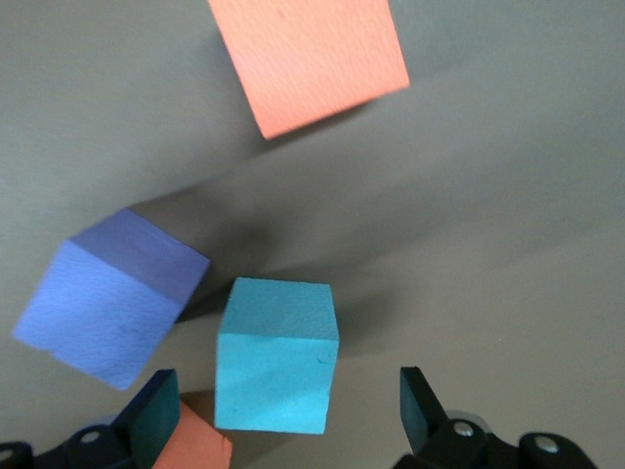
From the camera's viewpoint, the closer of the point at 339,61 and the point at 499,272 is the point at 339,61.
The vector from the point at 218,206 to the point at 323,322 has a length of 8.9 cm.
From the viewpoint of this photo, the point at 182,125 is 20.2 cm away.
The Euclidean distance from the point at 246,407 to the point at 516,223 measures 18.5 cm.
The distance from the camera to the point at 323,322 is 19.5 cm.
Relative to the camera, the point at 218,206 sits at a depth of 21.8 cm.
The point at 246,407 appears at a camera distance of 19.3 cm.
